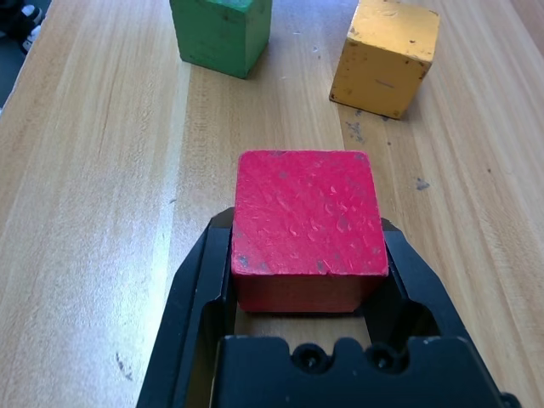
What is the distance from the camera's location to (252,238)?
0.300ft

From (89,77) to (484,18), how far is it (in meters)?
0.259

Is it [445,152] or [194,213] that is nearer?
[194,213]

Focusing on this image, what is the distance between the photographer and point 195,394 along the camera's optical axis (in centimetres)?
6.7

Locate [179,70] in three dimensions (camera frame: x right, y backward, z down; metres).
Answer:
(-0.049, -0.187, -0.075)

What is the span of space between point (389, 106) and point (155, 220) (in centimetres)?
12.9

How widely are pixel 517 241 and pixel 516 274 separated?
0.65 inches

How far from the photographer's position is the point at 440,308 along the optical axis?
79 millimetres

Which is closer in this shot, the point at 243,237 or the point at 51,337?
the point at 243,237

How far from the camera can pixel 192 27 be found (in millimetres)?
169

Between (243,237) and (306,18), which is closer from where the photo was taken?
(243,237)

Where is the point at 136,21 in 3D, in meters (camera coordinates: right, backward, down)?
(-0.081, -0.206, -0.113)

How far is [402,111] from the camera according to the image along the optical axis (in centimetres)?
17.4

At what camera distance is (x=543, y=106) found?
0.629 feet

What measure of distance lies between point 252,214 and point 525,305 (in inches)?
4.87

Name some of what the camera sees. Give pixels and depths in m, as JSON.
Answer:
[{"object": "green block", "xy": [221, 33], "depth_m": 0.167}, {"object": "red block", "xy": [308, 227], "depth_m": 0.093}]

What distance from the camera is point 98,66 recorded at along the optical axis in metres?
0.185

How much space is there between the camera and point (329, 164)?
103 millimetres
